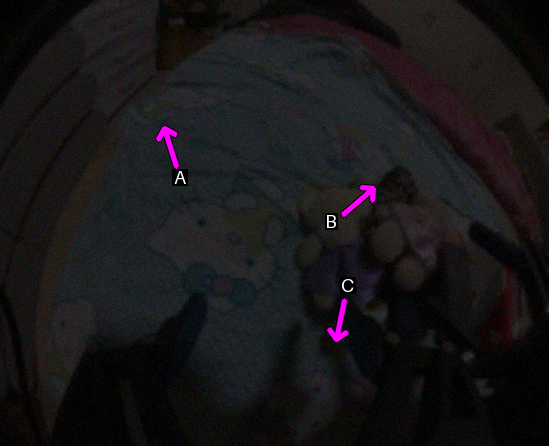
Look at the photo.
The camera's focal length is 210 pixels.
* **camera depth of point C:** 143 mm
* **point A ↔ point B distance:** 206 mm
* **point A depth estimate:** 160 mm
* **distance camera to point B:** 177 mm
